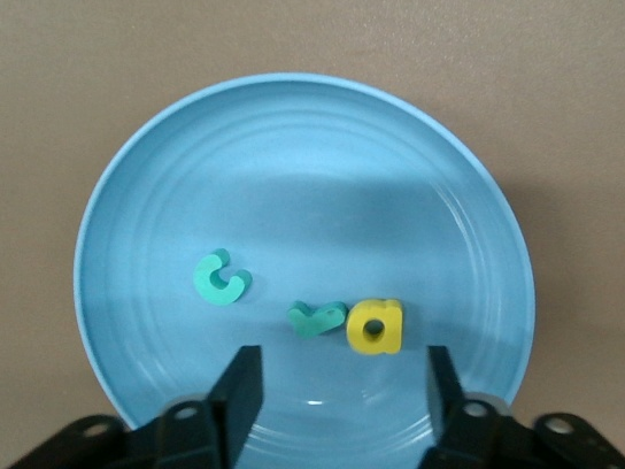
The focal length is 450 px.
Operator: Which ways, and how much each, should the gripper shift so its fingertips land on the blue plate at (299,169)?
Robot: Left 22 millimeters / up 72 millimeters / forward 42 millimeters.
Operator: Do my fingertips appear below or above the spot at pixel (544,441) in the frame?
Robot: Above.
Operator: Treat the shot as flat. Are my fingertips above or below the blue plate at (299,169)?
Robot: Below.
